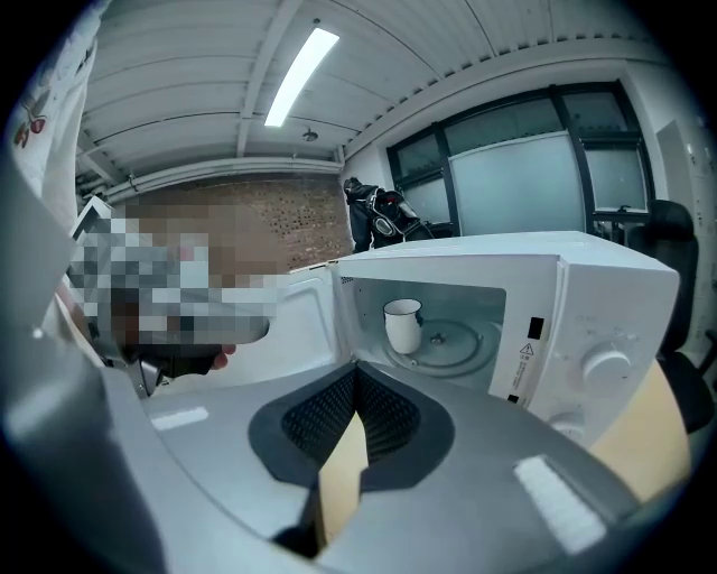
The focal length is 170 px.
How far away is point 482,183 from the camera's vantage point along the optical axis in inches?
63.50

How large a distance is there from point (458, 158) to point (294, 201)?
2.634 metres

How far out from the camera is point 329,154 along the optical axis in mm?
2736

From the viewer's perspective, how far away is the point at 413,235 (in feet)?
4.040

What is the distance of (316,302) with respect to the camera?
33.4cm

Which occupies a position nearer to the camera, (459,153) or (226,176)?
(459,153)

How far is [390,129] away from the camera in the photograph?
197.9cm

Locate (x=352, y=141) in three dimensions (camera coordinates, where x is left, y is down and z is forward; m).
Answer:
(0.125, -2.520, 2.479)

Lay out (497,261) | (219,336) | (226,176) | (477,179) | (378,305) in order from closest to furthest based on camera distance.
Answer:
1. (219,336)
2. (497,261)
3. (378,305)
4. (477,179)
5. (226,176)

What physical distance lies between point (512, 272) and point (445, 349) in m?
0.247

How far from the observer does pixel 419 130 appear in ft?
6.387

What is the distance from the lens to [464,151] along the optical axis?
163.1cm

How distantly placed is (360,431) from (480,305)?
0.392 m

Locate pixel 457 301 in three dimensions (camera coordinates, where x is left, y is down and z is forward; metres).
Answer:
(-0.271, 0.047, 0.428)

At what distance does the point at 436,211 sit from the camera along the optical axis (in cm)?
222.4

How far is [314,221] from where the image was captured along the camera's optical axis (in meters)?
2.957

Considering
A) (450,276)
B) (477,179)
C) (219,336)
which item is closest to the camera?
(219,336)

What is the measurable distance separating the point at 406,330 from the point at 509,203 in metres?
2.236

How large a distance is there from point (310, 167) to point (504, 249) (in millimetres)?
3260

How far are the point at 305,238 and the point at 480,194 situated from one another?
2.763 m

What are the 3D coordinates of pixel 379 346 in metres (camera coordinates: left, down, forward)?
(-0.045, 0.144, 0.373)

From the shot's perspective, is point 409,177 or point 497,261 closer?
point 497,261

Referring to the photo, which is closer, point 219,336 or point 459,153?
point 219,336
